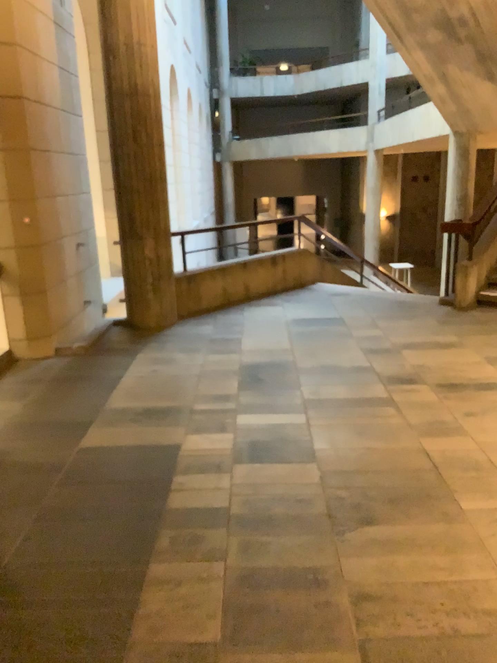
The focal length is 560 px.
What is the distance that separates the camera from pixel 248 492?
2711 millimetres

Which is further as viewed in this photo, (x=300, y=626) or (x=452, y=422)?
(x=452, y=422)

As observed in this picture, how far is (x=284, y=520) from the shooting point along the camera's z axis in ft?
8.14

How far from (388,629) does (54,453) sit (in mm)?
2041

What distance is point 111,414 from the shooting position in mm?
3650

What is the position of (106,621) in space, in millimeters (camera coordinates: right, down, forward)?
(-494, 1039, 1943)

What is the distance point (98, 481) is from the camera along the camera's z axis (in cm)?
283

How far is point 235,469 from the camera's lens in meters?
2.93

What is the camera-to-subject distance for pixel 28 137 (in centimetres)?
460

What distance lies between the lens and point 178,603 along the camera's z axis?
2.01 metres

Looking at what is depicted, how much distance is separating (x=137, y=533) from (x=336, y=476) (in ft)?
3.37

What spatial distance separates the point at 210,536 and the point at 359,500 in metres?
0.73

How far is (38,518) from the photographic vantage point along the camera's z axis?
2537 millimetres

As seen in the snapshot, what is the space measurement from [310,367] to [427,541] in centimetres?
216

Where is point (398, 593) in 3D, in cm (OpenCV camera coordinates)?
(55, 98, 204)

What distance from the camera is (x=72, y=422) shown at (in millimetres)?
3551

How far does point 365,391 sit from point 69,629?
2513mm

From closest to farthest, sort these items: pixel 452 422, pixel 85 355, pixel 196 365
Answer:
pixel 452 422 < pixel 196 365 < pixel 85 355

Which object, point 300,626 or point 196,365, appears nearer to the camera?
point 300,626

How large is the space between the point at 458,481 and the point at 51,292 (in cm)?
372

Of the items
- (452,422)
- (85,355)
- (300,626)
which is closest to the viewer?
(300,626)

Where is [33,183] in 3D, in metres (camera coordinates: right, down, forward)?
(-1.79, -1.18, 4.67)
